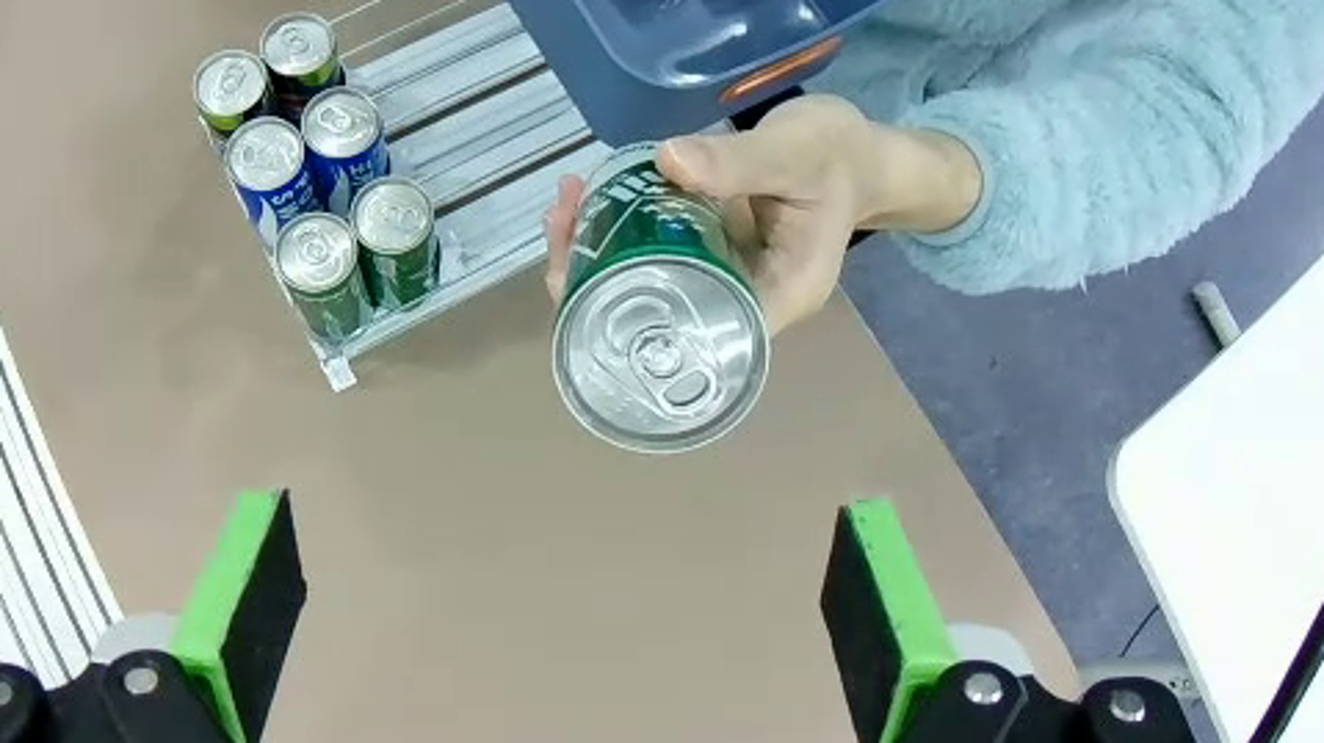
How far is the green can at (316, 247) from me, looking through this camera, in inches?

23.4in

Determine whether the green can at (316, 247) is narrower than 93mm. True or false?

true

